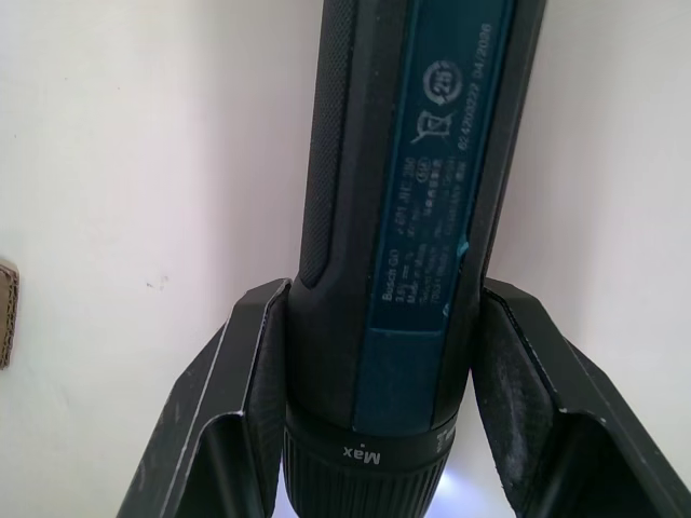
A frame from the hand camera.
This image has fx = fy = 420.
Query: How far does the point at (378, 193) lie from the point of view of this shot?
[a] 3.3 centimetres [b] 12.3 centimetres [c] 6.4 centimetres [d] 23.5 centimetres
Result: c
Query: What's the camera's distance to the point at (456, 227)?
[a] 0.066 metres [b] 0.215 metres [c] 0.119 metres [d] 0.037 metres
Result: a
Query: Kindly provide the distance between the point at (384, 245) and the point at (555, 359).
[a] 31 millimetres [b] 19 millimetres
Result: a
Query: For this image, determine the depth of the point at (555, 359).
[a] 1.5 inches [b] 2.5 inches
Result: b
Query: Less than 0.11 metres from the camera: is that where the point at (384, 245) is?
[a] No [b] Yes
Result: b
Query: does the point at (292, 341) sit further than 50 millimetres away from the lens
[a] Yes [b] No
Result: a
